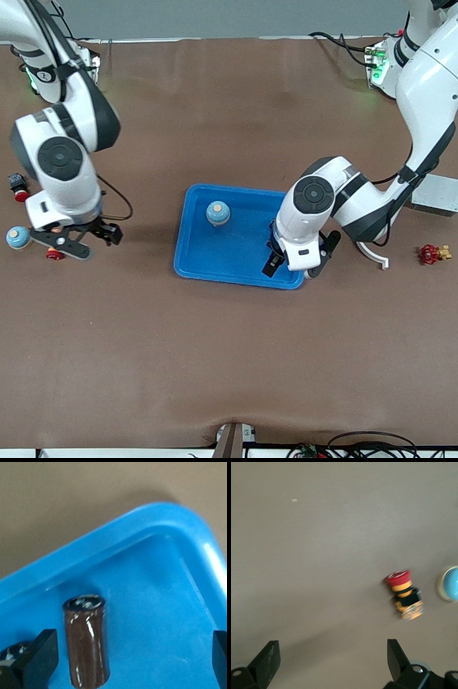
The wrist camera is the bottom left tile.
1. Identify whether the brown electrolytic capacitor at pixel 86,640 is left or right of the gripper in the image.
left
